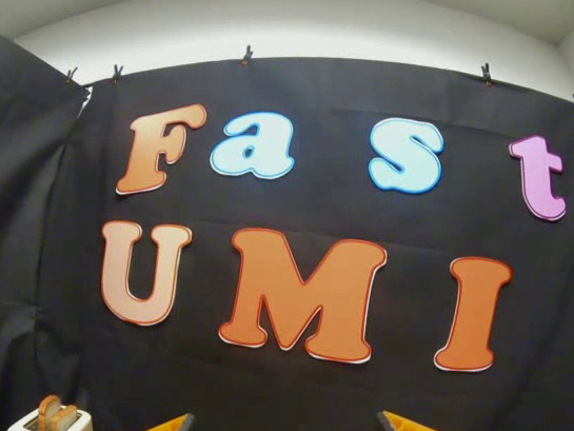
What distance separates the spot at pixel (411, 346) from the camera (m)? It's about 0.690 m away.
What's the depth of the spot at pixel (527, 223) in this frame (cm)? 72.1 cm, roughly.
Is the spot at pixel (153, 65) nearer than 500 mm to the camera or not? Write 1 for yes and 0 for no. 0
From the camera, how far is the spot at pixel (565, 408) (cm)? It's about 56.0 cm away.
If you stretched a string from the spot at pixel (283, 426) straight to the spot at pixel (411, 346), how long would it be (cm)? Roughly 38.1 cm in a straight line.
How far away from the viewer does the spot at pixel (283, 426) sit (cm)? Depth: 67.9 cm.
